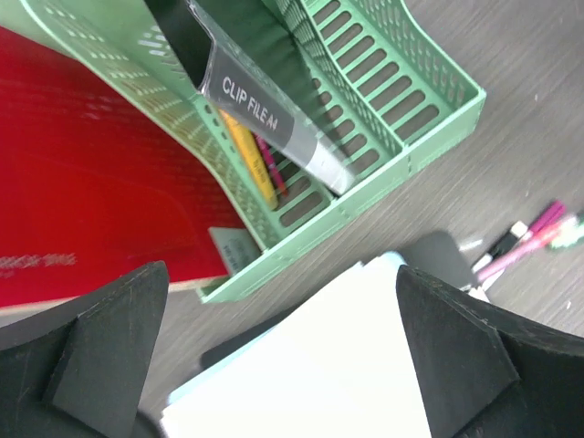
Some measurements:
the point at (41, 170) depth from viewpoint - 27.5 cm
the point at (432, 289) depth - 11.3 cm
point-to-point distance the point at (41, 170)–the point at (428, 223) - 35.9 cm
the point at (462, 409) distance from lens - 9.4 cm
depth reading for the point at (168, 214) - 36.0 cm
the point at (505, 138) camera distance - 41.5 cm
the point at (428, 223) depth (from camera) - 42.5 cm
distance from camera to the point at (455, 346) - 9.7 cm
